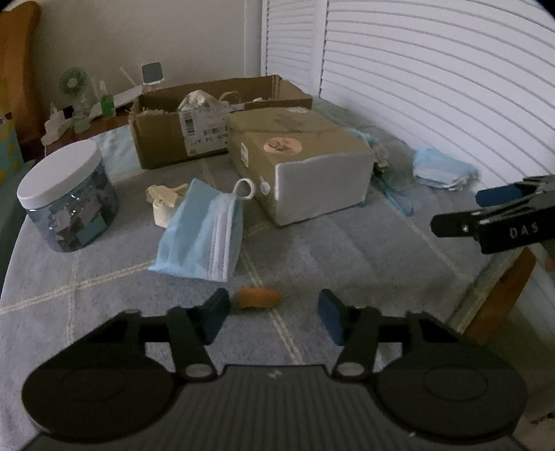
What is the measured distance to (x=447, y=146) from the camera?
0.301 meters

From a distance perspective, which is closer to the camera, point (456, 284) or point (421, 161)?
point (456, 284)

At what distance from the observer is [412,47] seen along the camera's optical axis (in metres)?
0.280

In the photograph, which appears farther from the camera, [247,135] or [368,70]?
[368,70]

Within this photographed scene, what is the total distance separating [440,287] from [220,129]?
275 mm

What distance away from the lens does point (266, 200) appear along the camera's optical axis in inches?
8.28

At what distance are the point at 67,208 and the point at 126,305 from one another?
102 mm

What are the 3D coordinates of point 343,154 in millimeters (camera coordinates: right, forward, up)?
(54, 190, 61)

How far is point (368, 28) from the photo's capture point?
33.8 cm

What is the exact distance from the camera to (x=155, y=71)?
600 millimetres

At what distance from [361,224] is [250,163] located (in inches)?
4.35

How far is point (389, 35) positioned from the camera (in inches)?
12.12

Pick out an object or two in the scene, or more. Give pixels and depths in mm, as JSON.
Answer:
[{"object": "white-lidded jar", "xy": [66, 201], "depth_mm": 164}, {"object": "closed brown box", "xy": [302, 163], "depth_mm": 179}, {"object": "open cardboard box", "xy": [208, 118], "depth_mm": 264}]

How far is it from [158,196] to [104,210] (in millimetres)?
76

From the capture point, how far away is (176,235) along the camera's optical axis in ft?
0.556

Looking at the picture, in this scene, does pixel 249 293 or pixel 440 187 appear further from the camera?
pixel 440 187

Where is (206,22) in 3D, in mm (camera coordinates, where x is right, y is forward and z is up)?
(-252, 694, 781)

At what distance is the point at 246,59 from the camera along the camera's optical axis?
85.3 centimetres
